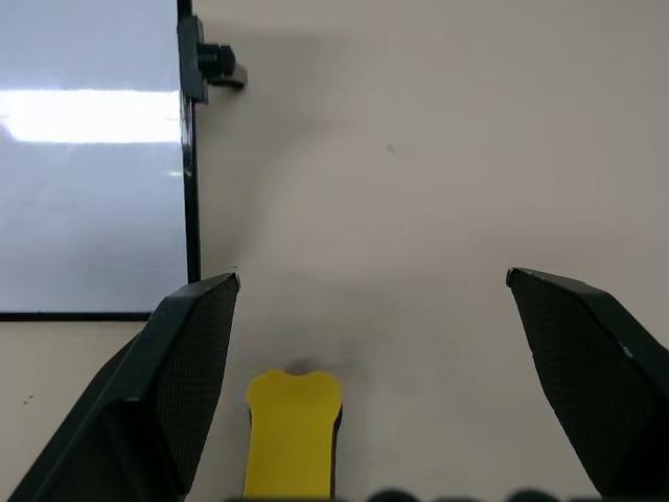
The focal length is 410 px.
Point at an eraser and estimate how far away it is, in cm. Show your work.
Pixel: (294, 434)
Edges: (250, 434), (337, 438)
Span in pixels = sqrt((337 - 250)^2 + (438 - 434)^2) = 87 px
True span: about 3.1 cm
Depth = focal length * true span / span in pixels = 410 * 3.1 / 87 = 14.6 cm
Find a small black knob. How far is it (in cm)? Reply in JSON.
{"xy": [214, 63], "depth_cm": 15.1}
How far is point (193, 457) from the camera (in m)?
0.072
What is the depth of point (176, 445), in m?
0.065
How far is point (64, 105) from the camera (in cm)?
15.8
